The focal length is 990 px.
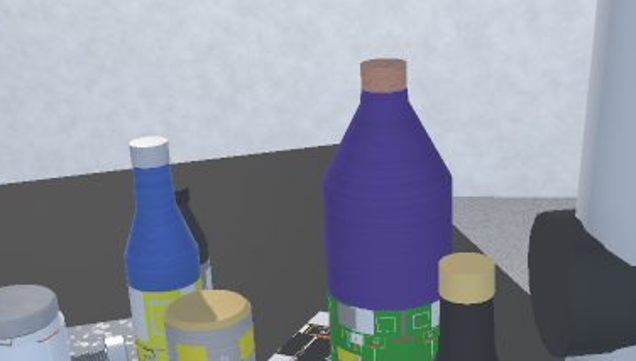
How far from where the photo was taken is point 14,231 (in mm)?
1276

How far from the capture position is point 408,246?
2.092ft

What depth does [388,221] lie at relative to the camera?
631 mm

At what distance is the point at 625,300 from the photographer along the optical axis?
62.5cm

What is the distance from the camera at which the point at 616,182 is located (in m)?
0.608

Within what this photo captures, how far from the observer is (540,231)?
68.3 cm

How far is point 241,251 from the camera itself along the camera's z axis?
117.1 cm

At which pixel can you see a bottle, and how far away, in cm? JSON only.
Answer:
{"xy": [383, 282], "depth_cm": 64.5}
